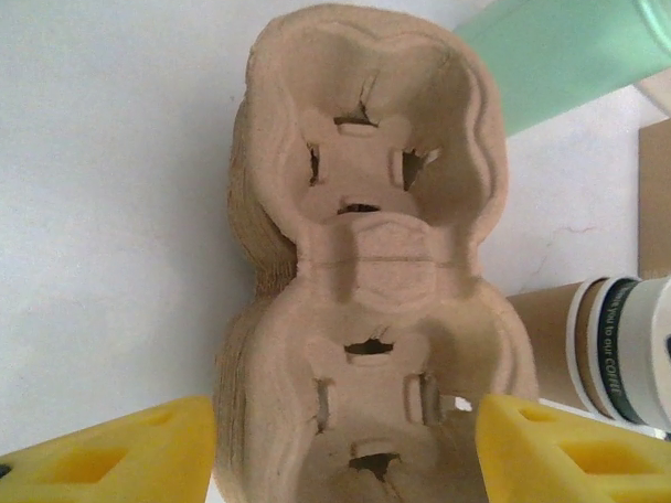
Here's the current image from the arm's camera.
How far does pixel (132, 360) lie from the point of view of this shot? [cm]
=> roughly 20.8 centimetres
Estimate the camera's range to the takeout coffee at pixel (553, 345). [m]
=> roughly 0.256 metres
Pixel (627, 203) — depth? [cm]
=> roughly 48.0 centimetres
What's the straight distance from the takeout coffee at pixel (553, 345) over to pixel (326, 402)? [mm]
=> roughly 169 millimetres
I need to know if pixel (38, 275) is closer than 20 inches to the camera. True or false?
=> true
